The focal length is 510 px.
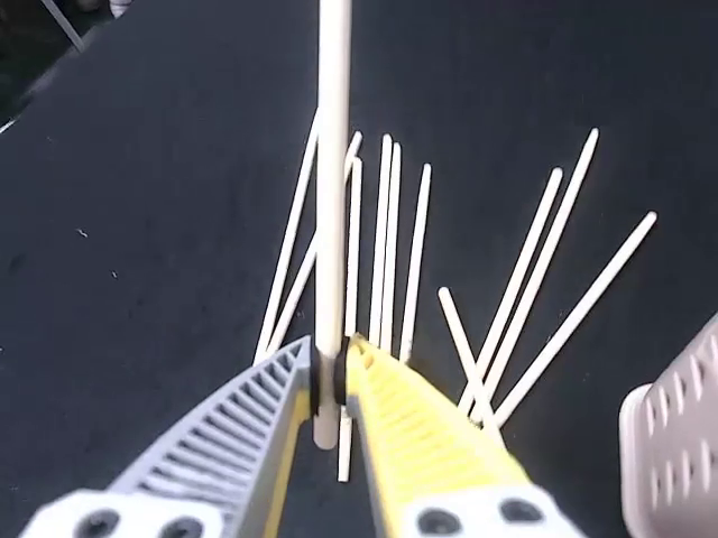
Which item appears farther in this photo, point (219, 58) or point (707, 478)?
point (219, 58)

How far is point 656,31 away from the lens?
0.331 metres

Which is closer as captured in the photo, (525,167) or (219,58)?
(525,167)

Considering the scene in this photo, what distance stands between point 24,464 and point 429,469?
10.37 inches

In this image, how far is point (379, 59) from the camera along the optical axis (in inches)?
14.41

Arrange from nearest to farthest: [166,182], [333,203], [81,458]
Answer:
[333,203] → [81,458] → [166,182]

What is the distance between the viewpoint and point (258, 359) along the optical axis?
266 mm

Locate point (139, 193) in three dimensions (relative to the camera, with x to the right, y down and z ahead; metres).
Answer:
(-0.140, -0.047, 0.346)

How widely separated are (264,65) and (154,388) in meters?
0.247

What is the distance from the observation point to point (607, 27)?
341 millimetres

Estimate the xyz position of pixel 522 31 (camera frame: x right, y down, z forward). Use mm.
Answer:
(121, -159, 353)

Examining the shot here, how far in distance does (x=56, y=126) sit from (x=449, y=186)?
0.305 metres

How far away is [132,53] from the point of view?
0.423 metres

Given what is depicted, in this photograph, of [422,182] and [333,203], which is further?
[422,182]

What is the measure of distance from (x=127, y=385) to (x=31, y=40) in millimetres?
1816

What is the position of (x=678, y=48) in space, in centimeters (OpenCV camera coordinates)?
(20.9, -13.5, 32.1)

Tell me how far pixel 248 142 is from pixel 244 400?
0.902 ft

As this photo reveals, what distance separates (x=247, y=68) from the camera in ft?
1.273

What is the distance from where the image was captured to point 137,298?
0.995 feet

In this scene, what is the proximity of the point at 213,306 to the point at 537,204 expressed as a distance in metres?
0.191

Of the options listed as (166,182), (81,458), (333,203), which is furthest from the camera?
(166,182)

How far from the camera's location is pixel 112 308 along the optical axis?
304 mm

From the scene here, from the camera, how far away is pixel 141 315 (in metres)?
0.297
